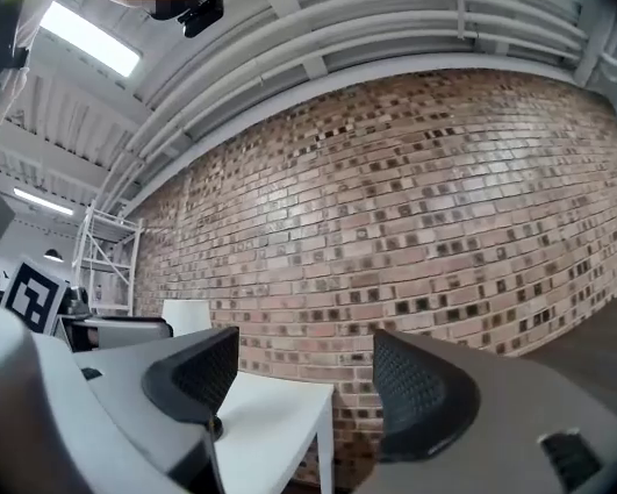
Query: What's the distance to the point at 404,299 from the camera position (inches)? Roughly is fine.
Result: It's roughly 23 in from the lens.
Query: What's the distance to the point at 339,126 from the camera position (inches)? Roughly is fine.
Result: It's roughly 34 in from the lens.
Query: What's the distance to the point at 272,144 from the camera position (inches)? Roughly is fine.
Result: It's roughly 40 in from the lens.
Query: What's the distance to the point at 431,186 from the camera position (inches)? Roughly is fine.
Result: It's roughly 25 in from the lens.
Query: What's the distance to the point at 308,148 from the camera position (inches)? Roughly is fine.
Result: It's roughly 35 in from the lens.
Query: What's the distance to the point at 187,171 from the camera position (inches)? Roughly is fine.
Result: It's roughly 53 in from the lens.
